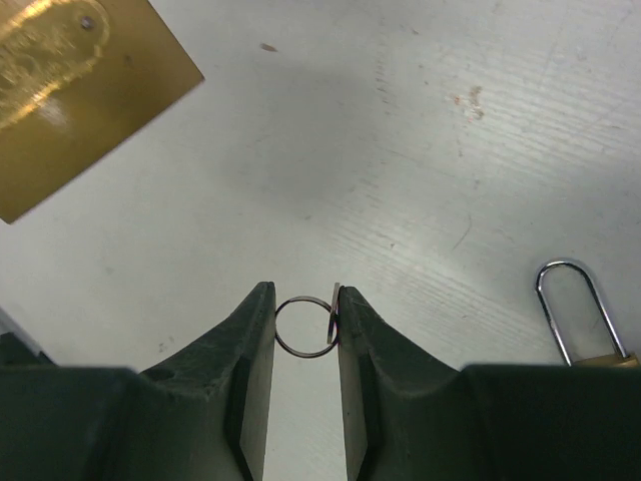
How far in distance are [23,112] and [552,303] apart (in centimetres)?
20.9

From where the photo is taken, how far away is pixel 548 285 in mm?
198

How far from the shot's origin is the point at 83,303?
39.3 cm

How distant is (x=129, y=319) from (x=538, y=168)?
0.322m

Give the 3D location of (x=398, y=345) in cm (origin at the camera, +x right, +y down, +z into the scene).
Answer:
(1.6, 2.2, 9.1)

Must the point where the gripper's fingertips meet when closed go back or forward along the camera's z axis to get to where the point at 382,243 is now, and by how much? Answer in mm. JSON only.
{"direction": "forward", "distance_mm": 88}

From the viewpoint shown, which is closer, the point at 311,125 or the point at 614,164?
the point at 614,164

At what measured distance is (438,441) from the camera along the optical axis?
0.045m

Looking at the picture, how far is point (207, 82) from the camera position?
28.5 cm

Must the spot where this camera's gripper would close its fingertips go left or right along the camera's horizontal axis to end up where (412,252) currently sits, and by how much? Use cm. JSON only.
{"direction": "right", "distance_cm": 5.3}

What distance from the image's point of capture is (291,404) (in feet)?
0.931

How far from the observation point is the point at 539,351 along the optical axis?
204 millimetres

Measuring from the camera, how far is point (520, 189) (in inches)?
7.84

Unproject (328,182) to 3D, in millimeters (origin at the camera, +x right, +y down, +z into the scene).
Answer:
(4, -33, 249)

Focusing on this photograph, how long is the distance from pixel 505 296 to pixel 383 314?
65 millimetres

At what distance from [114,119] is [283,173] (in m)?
0.160

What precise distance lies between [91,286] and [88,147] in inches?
12.53

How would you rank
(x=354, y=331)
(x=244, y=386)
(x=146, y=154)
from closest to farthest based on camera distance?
(x=244, y=386) → (x=354, y=331) → (x=146, y=154)

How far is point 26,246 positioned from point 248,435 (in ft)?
1.482

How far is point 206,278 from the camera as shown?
309 millimetres

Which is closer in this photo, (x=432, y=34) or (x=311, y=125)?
(x=432, y=34)

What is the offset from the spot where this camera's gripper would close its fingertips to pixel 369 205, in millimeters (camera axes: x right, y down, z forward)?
(31, -37, 89)

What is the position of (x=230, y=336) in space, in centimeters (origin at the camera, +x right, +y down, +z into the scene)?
(-2.0, 2.1, 9.5)

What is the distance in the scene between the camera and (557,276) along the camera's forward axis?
19.5 centimetres

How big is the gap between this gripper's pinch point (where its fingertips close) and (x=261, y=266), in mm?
136

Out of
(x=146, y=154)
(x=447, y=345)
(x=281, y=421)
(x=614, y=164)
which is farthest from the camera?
(x=146, y=154)

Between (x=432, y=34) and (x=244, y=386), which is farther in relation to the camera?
(x=432, y=34)
